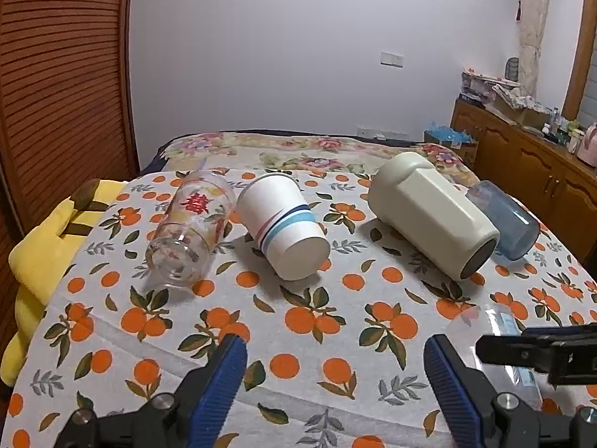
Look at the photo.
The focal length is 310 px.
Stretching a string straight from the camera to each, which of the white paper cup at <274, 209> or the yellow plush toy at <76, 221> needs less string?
the white paper cup
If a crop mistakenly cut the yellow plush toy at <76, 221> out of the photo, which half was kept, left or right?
right
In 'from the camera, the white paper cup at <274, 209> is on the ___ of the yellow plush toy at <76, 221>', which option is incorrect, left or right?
left
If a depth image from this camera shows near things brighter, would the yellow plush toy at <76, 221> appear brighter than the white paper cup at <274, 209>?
no
